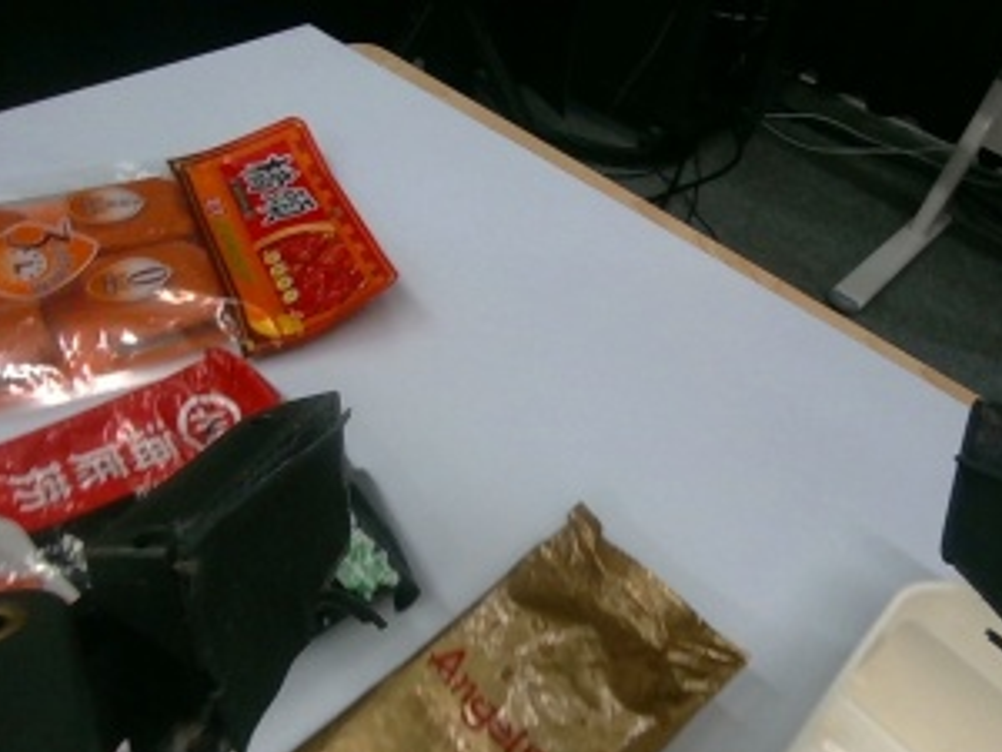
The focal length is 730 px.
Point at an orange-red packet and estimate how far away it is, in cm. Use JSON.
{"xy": [305, 269], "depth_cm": 40.0}
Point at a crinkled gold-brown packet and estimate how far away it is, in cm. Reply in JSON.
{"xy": [542, 700], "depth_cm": 25.1}
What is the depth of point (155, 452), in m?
0.305
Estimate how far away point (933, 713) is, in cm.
26.8
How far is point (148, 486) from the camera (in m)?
0.295
